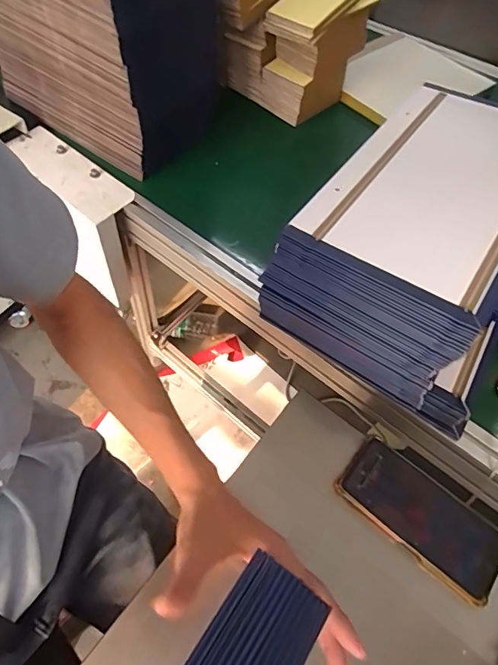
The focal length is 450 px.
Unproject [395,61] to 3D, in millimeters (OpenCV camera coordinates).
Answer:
(352, -656, 1062)

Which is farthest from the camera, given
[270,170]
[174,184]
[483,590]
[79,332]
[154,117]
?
[270,170]

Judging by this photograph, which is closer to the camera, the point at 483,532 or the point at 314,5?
the point at 483,532

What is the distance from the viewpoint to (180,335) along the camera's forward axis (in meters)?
1.374

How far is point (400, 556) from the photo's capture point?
0.505m

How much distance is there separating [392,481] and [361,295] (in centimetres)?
21.2

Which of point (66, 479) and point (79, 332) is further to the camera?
point (66, 479)

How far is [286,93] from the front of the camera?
84.7 centimetres

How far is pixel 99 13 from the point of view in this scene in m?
0.543

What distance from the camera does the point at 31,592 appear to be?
1.503 ft

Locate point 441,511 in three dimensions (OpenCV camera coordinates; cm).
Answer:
(19.9, 18.5, 51.2)

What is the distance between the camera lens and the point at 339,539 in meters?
0.516

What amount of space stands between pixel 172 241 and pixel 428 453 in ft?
1.579

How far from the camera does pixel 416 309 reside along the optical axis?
0.440 metres

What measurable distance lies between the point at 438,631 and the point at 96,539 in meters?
0.354

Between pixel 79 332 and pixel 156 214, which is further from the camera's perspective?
pixel 156 214

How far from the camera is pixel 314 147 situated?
94.1cm

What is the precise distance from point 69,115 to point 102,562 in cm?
72.4

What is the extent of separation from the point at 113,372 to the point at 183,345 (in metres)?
0.940

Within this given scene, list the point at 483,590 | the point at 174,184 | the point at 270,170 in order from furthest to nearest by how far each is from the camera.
the point at 270,170 → the point at 174,184 → the point at 483,590

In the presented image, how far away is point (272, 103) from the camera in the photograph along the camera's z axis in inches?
35.36

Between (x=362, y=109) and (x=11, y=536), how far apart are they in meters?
0.934

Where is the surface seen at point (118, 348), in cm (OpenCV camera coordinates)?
(-12.8, 1.5, 43.9)
